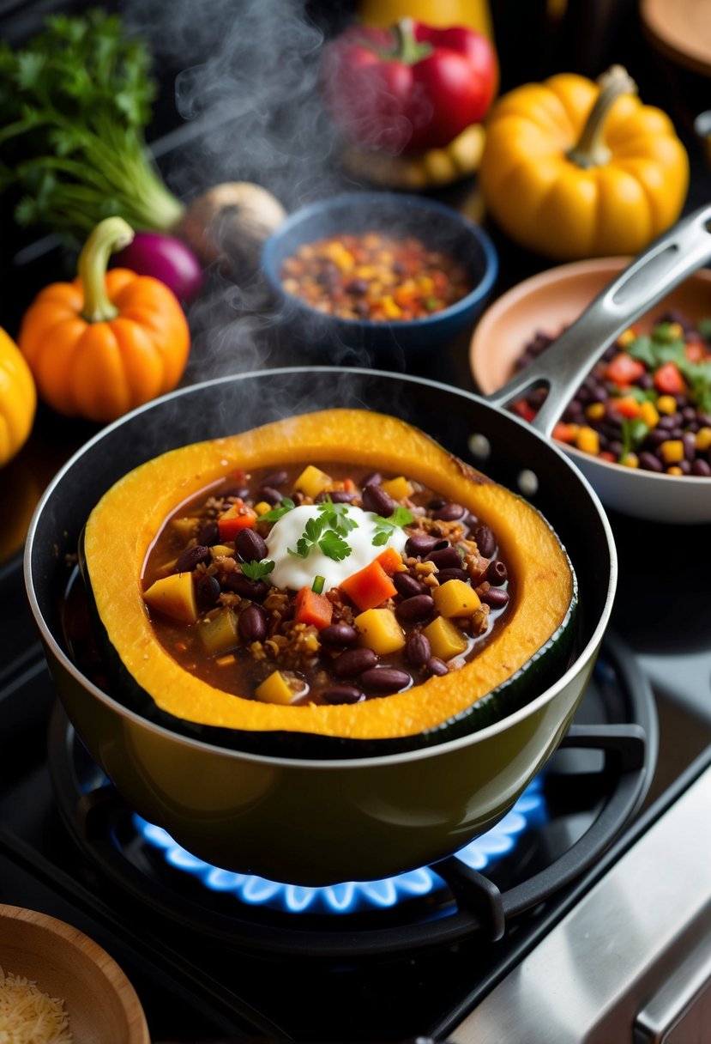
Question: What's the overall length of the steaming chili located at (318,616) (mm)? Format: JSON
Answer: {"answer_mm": 137}

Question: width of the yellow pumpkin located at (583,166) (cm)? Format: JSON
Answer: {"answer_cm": 12.4}

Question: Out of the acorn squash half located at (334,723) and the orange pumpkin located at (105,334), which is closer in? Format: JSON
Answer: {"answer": "acorn squash half"}

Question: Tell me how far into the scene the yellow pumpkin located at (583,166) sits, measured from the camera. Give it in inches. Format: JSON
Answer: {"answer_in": 39.3}

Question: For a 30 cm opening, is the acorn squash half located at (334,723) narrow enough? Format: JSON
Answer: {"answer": true}

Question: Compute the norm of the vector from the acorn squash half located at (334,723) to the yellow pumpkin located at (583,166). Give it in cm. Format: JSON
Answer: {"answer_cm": 53.1}

